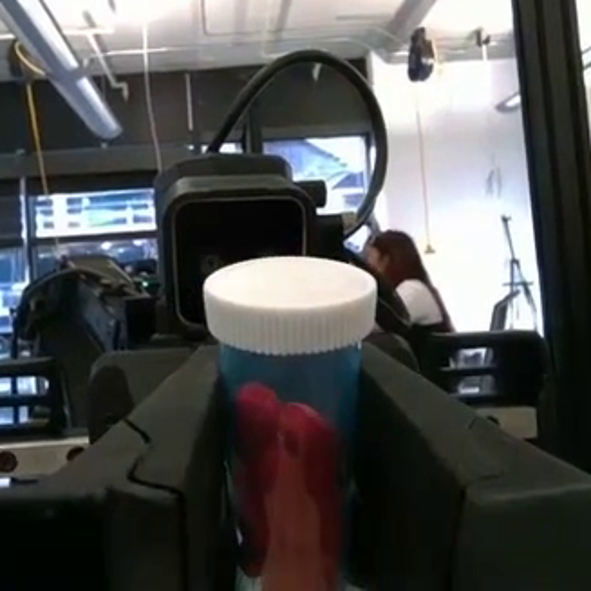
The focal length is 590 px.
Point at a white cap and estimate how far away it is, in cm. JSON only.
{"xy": [288, 302], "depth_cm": 8.2}
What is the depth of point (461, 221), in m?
4.09
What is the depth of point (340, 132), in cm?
442.9
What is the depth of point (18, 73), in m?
4.38
